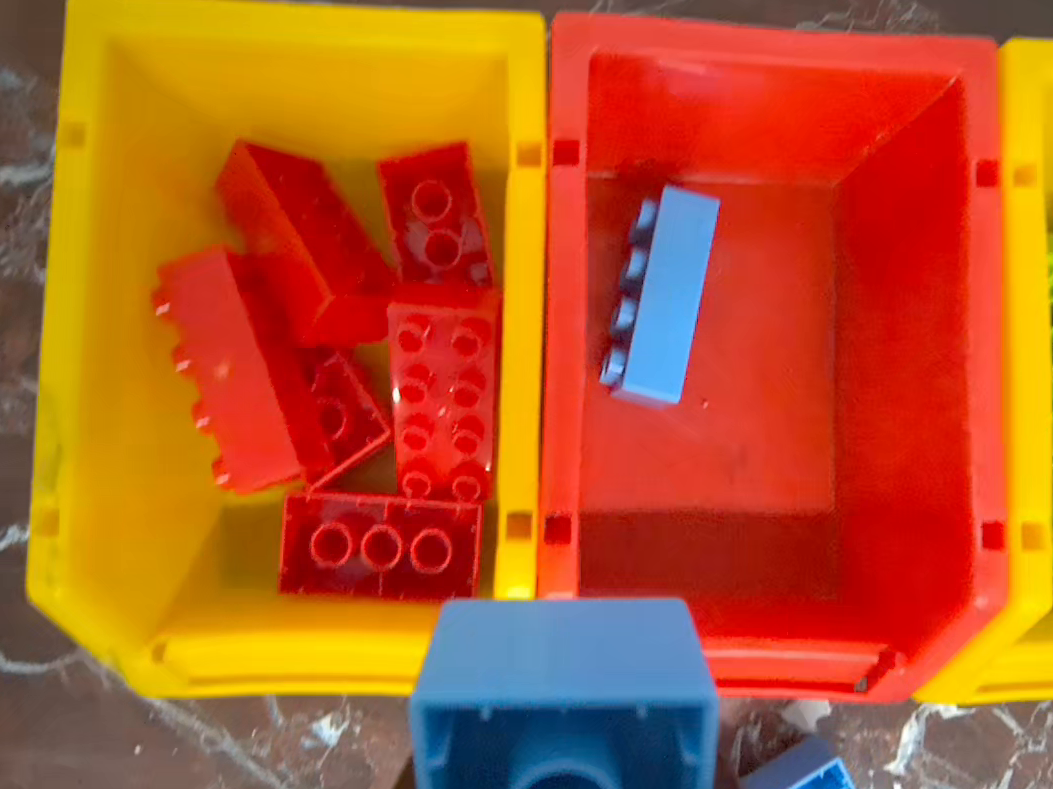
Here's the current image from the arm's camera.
The horizontal direction the blue lego located at (568, 697) must move in the image to reach the red container located at (802, 501) is right.
the red container located at (802, 501) is the destination; in depth from the camera, the blue lego located at (568, 697) goes farther
